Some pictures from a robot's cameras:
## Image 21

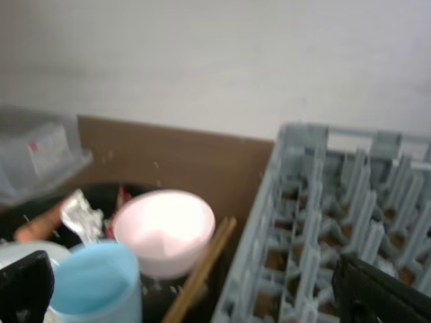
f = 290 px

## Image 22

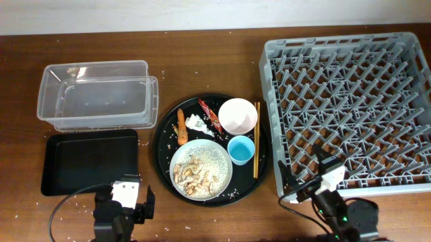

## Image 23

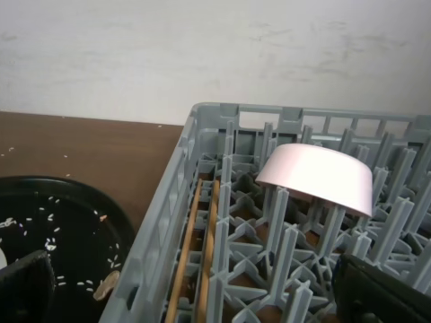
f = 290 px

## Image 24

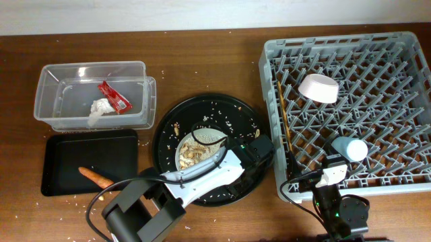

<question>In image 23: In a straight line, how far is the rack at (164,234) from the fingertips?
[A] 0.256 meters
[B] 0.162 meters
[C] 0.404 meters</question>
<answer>B</answer>
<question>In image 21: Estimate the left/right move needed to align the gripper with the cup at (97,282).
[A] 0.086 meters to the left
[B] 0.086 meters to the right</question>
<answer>A</answer>
